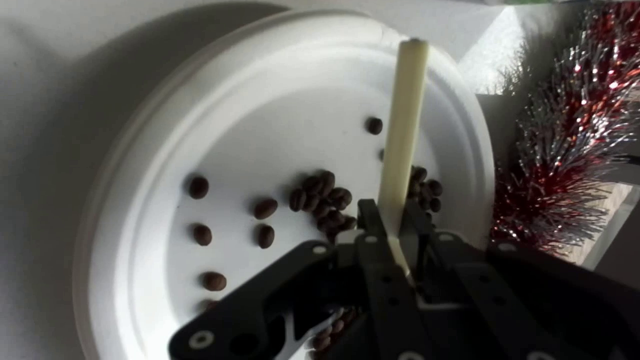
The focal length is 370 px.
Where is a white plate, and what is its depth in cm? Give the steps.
Pixel: (250, 120)
Edge pixels: (73, 289), (403, 36)
Size in pixels = √((403 − 73)² + (289 − 36)²) = 416 px
Physical size ≈ 16.6 cm
Distance from the camera = focal length × physical size ÷ size in pixels = 370 × 16.6 ÷ 416 = 14.8 cm
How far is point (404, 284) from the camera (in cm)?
9.7
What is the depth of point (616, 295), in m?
0.098
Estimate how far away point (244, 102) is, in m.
0.145
